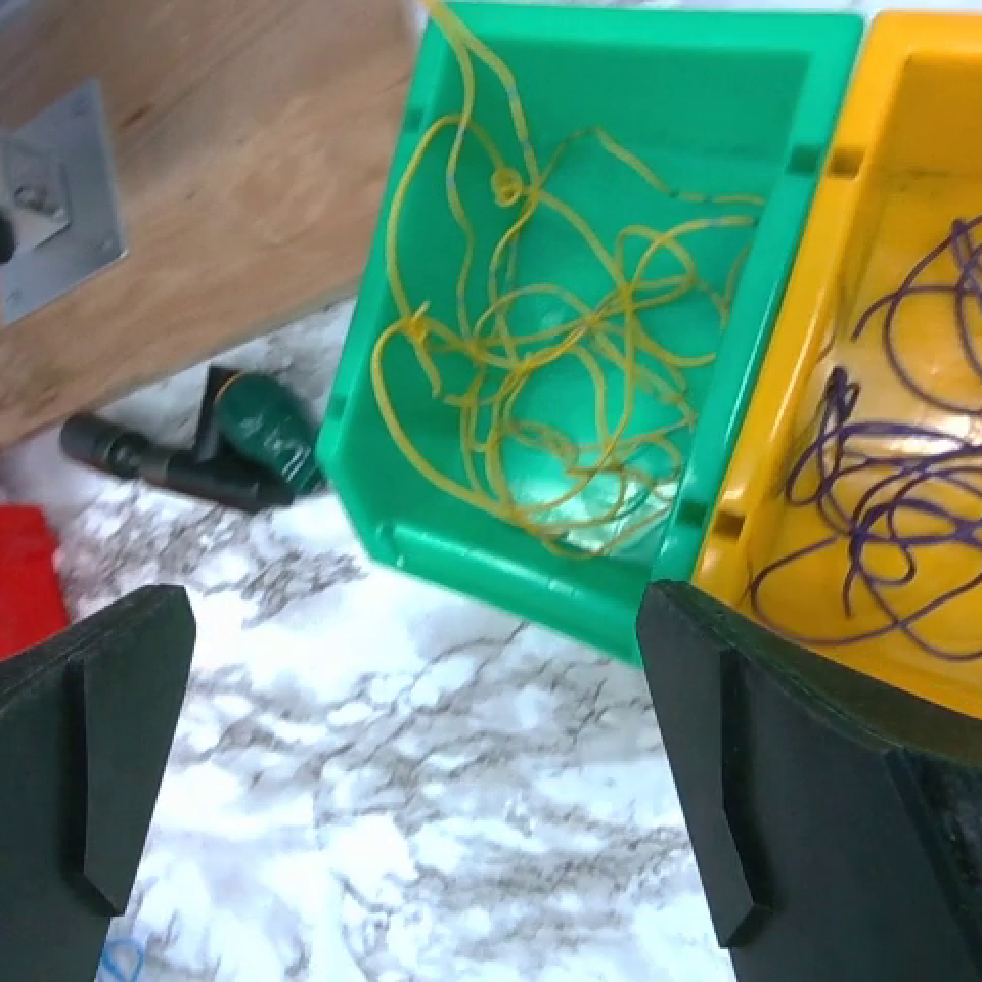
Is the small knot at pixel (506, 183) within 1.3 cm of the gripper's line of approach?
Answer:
No.
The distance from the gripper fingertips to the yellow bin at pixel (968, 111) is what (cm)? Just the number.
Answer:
18.1
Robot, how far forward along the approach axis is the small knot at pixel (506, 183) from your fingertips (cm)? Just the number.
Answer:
17.1
